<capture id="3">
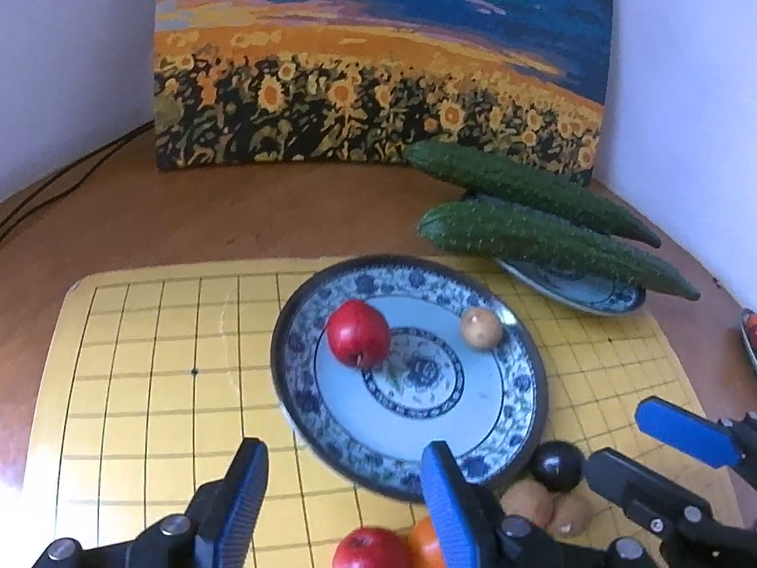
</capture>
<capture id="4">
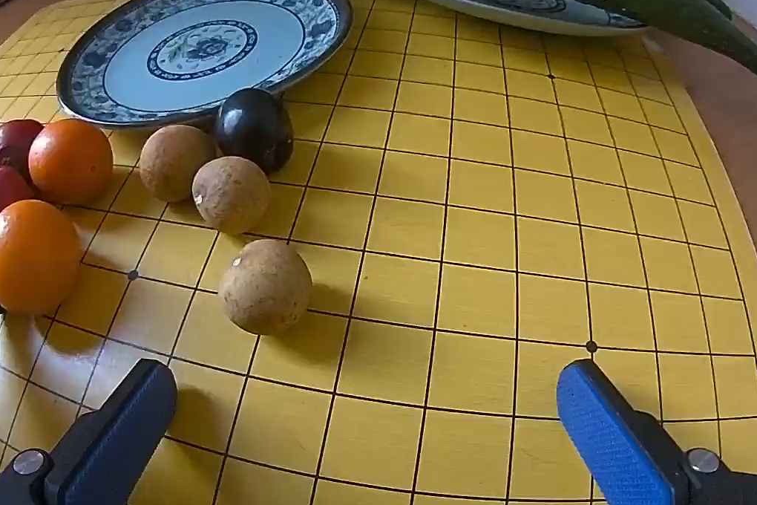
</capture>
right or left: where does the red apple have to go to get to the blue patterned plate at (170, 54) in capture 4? right
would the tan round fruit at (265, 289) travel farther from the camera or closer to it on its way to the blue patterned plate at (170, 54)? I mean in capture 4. farther
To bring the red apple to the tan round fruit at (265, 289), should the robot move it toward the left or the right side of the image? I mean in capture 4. right
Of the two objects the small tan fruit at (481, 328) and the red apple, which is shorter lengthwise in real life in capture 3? small tan fruit
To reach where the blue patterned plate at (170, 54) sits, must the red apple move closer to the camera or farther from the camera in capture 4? farther
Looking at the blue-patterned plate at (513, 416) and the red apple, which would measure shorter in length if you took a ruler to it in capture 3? red apple
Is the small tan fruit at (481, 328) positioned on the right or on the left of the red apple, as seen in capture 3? right
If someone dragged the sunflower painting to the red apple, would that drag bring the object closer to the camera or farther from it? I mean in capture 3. closer
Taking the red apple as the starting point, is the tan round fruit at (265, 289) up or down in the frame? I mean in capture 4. down
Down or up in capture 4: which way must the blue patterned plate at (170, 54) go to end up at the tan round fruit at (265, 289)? down
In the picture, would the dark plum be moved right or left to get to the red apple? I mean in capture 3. left
